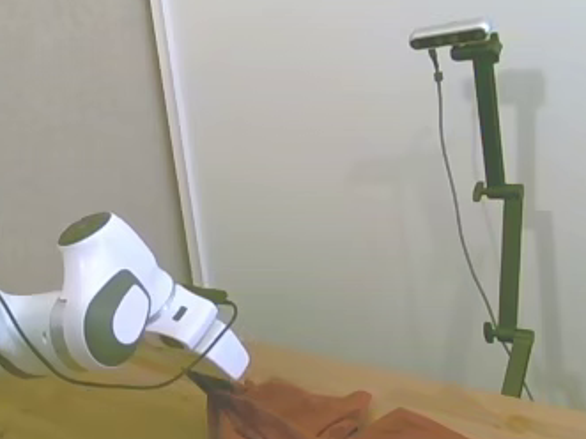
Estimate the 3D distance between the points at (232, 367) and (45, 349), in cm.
22.6
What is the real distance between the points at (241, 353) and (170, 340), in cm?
9.1
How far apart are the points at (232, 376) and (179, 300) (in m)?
0.113
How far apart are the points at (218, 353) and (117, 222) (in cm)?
19.7
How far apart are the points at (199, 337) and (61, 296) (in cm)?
16.7
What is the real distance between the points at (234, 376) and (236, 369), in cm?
0.9
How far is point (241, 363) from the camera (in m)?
0.857
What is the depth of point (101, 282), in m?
0.755
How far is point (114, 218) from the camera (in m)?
0.798
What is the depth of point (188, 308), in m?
0.840
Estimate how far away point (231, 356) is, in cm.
84.5
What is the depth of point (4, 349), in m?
0.769
